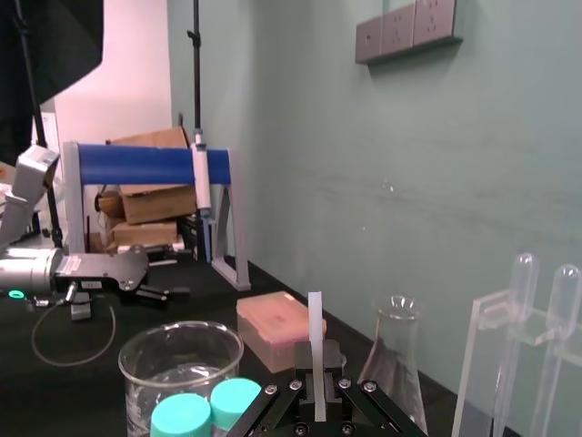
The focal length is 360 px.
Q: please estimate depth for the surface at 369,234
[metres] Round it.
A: 0.92 metres.
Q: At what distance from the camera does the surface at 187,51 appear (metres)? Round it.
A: 2.15 metres.
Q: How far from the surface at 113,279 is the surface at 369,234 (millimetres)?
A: 649 millimetres.
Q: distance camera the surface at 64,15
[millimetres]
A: 1094 millimetres.
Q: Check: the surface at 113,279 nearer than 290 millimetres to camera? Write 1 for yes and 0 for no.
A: 0
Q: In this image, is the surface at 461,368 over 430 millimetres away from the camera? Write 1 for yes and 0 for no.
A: 1
